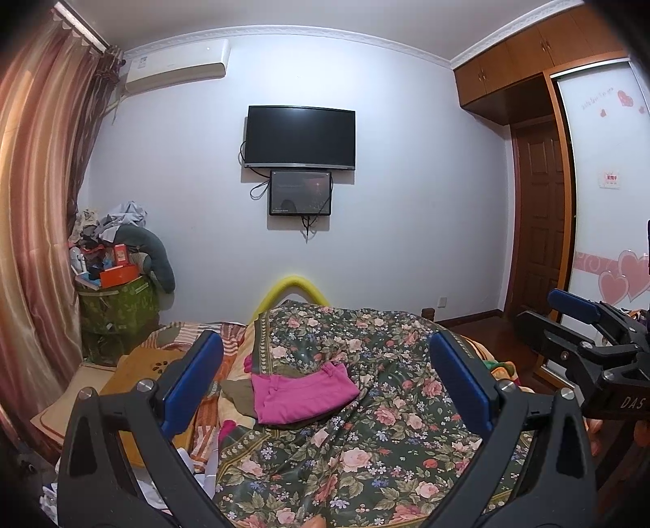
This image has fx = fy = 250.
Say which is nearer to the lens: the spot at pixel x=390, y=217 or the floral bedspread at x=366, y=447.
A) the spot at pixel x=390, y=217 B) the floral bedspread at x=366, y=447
B
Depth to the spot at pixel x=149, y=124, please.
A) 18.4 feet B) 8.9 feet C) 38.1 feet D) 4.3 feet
D
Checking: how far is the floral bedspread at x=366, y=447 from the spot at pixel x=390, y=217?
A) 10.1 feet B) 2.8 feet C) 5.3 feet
C
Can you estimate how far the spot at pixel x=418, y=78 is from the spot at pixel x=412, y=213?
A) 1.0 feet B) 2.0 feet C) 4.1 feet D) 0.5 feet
C
